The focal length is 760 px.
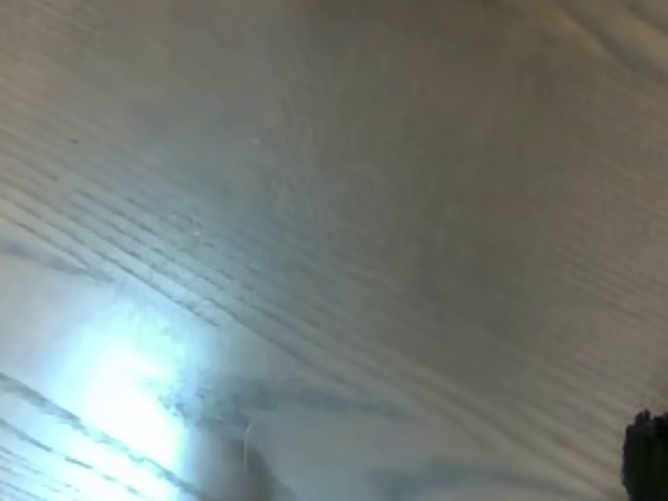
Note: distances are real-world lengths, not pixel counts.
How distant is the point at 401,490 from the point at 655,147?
0.192m

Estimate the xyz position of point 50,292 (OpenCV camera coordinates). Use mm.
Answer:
(-129, 19, 334)

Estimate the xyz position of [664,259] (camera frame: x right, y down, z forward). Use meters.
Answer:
(0.146, 0.003, 0.352)

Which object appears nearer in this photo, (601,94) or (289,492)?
(601,94)

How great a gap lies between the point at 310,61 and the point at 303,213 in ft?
0.218

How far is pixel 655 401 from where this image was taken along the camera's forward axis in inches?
14.34

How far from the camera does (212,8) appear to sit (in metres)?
0.316

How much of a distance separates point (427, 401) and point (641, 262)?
11.4 centimetres

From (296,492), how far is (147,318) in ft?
0.352

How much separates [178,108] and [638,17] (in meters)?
0.203

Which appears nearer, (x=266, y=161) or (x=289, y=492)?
(x=266, y=161)

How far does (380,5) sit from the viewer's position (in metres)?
0.321

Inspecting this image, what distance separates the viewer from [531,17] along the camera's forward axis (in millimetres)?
327

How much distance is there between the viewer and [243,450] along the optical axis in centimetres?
35.5

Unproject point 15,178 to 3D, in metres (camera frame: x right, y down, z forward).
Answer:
(-0.142, -0.032, 0.323)

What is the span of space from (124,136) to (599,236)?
0.705ft

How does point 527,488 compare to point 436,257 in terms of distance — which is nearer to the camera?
point 436,257

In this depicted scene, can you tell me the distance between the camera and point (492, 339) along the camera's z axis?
353mm

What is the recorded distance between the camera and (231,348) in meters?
0.345

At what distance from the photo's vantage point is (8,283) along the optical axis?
332mm

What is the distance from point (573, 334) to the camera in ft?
1.167
